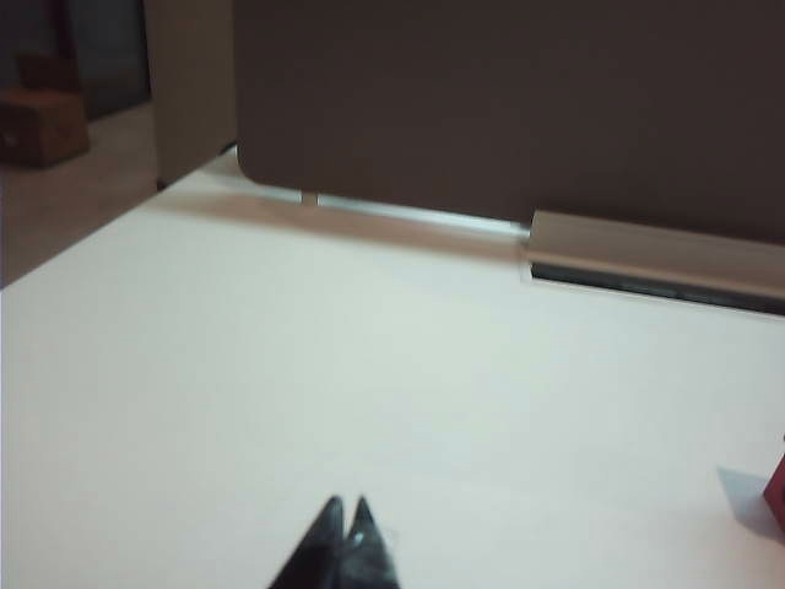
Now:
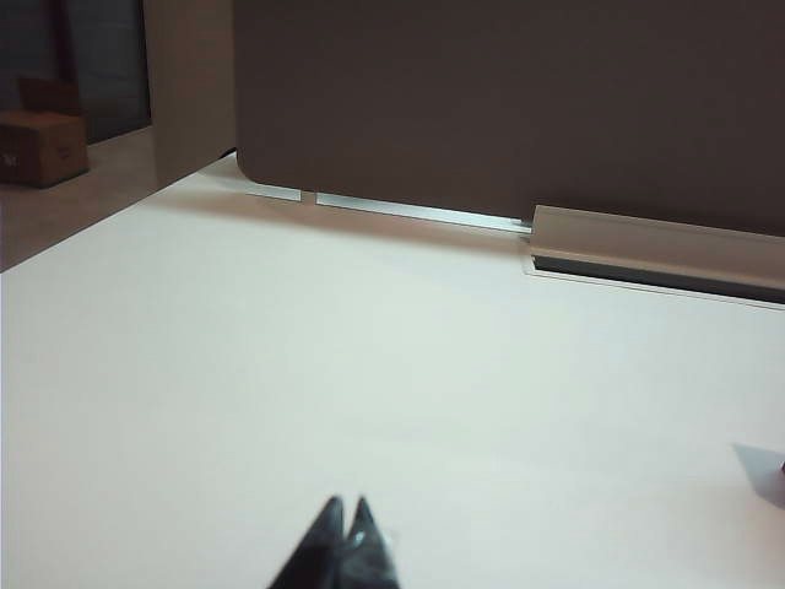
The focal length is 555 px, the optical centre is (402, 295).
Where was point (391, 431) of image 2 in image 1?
[388, 456]
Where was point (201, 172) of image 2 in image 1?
[202, 171]
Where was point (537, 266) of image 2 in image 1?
[536, 275]
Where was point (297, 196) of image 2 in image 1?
[298, 198]
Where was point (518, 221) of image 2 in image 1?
[518, 225]
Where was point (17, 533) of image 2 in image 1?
[30, 565]
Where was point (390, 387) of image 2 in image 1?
[388, 408]
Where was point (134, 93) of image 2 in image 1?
[134, 70]
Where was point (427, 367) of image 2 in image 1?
[424, 387]
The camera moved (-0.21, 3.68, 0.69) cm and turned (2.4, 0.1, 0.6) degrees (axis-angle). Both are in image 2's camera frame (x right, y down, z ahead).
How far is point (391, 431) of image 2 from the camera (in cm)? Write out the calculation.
In image 1: (388, 456)
Lens distortion: small
With the camera's turn undone = (388, 456) rotated by (-2.4, -0.1, -0.6) degrees = (389, 482)
Shift in y = 482 - 431 = 51 px
Pixels from centre = 482 - 295 = 187 px
Depth = (focal length * move down - pixels from centre * move ahead) / shift = (555 * 3.68 - 187 * 0.69) / 51 = (2042.4 - 129.03) / 51 = 1913.37 / 51 = 37.5 cm
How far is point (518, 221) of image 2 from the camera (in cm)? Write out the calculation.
In image 1: (518, 225)
Lens distortion: small
With the camera's turn undone = (518, 225) rotated by (-2.4, -0.1, -0.6) degrees = (516, 247)
Shift in y = 247 - 221 = 26 px
Pixels from centre = 247 - 295 = -48 px
Depth = (focal length * move down - pixels from centre * move ahead) / shift = (555 * 3.68 - (-48) * 0.69) / 26 = (2042.4 - (-33.12)) / 26 = 2075.52 / 26 = 79.8 cm
